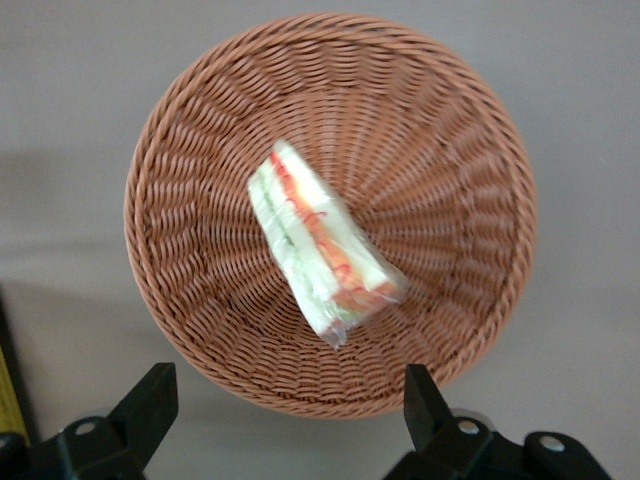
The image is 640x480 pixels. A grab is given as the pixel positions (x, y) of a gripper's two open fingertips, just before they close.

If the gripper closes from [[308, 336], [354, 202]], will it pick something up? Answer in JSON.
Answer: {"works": true}

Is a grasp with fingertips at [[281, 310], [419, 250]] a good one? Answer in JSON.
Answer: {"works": true}

